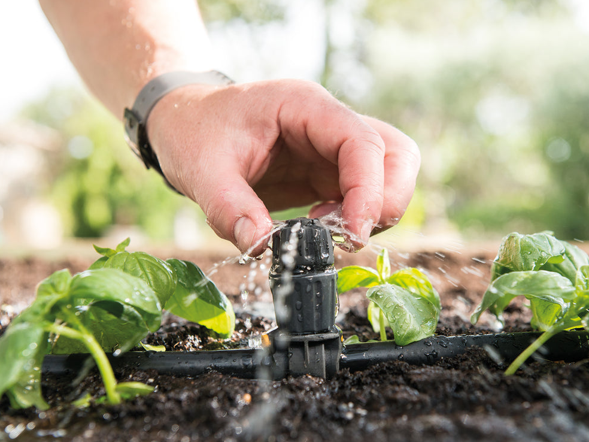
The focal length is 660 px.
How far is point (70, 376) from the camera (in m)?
0.29
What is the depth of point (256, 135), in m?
0.35
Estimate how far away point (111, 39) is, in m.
0.41
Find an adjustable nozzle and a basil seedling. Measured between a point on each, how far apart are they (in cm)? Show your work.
Adjustable nozzle: pixel (304, 298), depth ≈ 28.2 cm
Basil seedling: pixel (568, 302), depth ≈ 29.9 cm
Offset across the image ≈ 11.8 cm
Depth offset = 29.9 - 28.2 = 1.7 cm
Straight-line distance = sqrt(offset across the image^2 + depth offset^2) = sqrt(11.8^2 + 1.7^2) = 11.9 cm
